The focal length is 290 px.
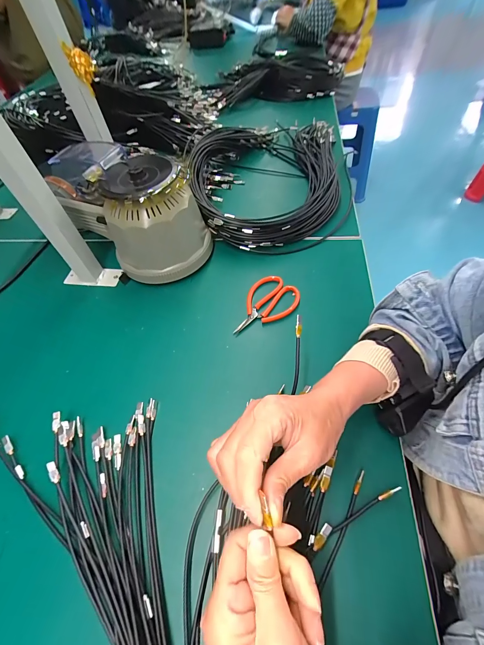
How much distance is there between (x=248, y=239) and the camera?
48.2cm

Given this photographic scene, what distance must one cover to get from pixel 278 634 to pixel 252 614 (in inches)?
0.65

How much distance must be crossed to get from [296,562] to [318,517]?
0.115m

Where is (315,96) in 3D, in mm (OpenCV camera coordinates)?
(219, -671, 856)

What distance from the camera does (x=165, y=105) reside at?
75.7cm

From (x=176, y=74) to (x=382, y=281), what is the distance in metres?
1.672

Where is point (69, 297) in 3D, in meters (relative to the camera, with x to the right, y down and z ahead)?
(-0.288, -0.041, 0.482)

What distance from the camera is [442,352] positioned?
0.294 m

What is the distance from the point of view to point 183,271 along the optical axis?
18.32 inches

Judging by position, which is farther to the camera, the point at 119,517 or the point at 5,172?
the point at 5,172

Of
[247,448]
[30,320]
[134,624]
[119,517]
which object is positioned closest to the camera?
[247,448]

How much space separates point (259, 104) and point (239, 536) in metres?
1.086

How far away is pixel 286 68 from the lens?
833 millimetres

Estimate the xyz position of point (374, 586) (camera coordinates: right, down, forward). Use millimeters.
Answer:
(126, 251, 274)

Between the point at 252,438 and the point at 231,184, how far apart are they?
22.75 inches

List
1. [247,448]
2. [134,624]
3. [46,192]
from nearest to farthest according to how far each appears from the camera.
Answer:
[247,448] < [134,624] < [46,192]

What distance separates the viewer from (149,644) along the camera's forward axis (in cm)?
23.4

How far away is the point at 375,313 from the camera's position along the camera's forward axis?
342mm

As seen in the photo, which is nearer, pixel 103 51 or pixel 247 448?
pixel 247 448

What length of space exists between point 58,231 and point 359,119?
5.332 ft

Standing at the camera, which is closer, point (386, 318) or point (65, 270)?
point (386, 318)

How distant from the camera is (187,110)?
0.772m

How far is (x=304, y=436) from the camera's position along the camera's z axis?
0.211 meters
